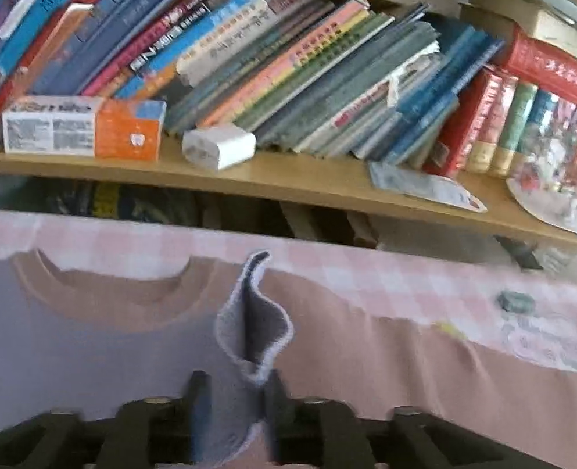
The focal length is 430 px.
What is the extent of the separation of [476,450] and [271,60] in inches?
14.85

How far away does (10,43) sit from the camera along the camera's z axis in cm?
32.3

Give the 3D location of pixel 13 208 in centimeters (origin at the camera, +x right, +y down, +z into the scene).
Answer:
(-28.8, -3.4, 39.4)

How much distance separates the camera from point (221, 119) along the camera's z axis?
40.6cm

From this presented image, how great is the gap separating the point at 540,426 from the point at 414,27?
1.201 feet

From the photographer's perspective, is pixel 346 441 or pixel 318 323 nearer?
pixel 346 441

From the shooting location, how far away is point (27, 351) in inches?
8.22

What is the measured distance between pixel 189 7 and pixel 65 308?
0.887ft

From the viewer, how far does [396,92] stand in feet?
1.365

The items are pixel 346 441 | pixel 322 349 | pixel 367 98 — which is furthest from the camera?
pixel 367 98

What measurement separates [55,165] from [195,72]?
157 mm

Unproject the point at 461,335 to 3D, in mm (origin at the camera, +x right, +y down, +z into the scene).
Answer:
(143, 78, 329)

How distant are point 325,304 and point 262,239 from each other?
10.3 centimetres

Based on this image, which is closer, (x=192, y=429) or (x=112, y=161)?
(x=192, y=429)

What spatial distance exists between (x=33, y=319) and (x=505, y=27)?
21.27 inches

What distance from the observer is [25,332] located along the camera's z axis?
0.714ft

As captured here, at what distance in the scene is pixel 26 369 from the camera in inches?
7.83

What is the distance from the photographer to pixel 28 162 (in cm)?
32.9

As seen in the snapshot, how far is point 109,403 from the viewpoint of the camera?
19.3 centimetres

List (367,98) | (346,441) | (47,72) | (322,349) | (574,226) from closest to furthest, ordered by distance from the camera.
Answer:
(346,441), (322,349), (47,72), (367,98), (574,226)

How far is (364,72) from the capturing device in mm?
402

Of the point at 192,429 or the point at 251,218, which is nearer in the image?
the point at 192,429

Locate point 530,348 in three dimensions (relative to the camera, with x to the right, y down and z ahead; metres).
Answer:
(0.219, 0.095, 0.336)
